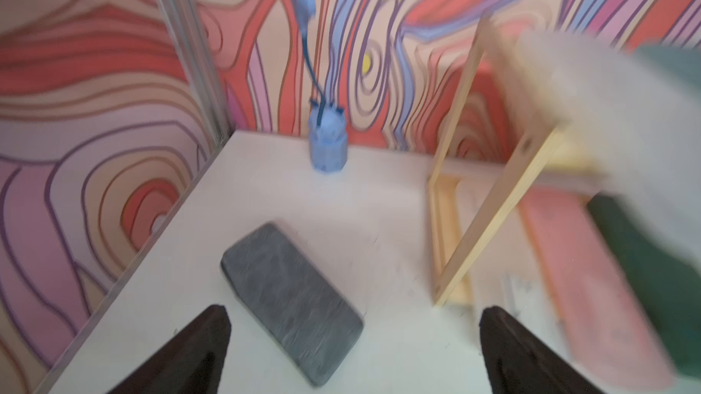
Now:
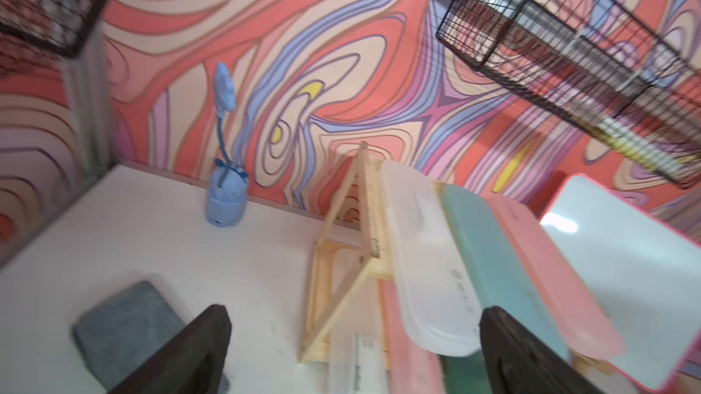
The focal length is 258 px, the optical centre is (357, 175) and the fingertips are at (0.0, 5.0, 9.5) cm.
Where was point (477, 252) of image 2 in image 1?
out of view
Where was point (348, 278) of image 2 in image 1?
[498, 187]
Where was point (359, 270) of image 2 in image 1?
[525, 161]
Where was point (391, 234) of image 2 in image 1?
[569, 101]
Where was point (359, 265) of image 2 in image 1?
[522, 156]
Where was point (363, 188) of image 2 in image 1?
[503, 61]
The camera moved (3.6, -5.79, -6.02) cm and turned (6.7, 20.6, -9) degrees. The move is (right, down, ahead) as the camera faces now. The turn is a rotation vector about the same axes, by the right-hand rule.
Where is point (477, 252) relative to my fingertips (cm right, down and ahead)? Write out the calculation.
Match in image 1: out of view, so can't triangulate
Estimated depth ≈ 28.4 cm
Right of the camera ≈ 13.2 cm
Down from the camera ≈ 7.9 cm
Offset = (right, down, depth) − fingertips = (13.2, 7.9, 28.4) − (0.0, 5.0, 9.5) = (13.2, 2.9, 18.9) cm
If I closed now, would that point be between the fingertips? no
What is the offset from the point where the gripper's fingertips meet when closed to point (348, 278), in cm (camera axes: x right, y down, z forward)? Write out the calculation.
Match in image 1: (498, 187)
Lens distortion: small, but non-square pixels can throw off triangulation
Estimated depth ≈ 25.5 cm
Right of the camera ≈ -0.9 cm
Down from the camera ≈ 9.5 cm
Offset = (right, down, depth) − fingertips = (-0.9, 9.5, 25.5) − (0.0, 5.0, 9.5) = (-0.9, 4.5, 16.0) cm
If I closed now, would that point be between the fingertips? no
